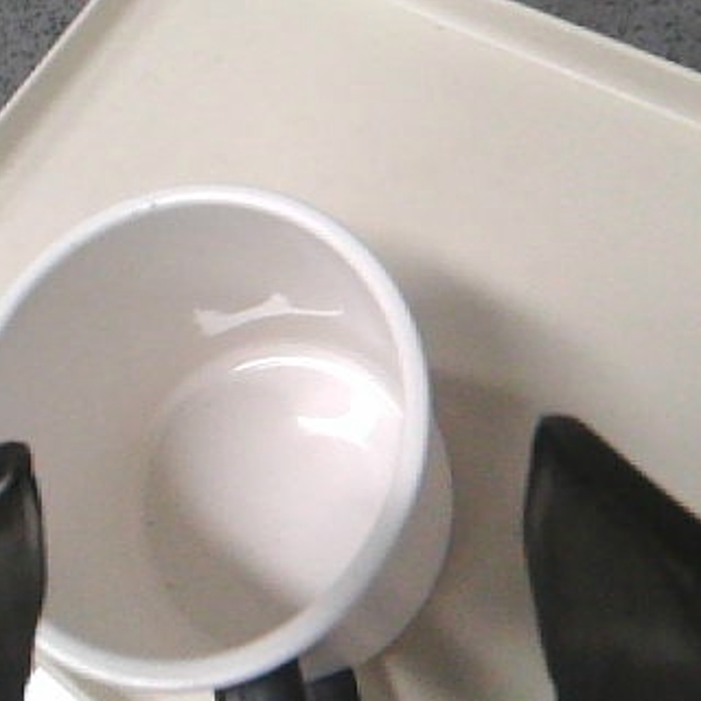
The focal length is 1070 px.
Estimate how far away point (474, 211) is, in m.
0.293
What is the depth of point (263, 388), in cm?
28.4
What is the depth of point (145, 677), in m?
0.169
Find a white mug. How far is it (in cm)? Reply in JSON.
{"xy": [204, 364], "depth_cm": 26.8}
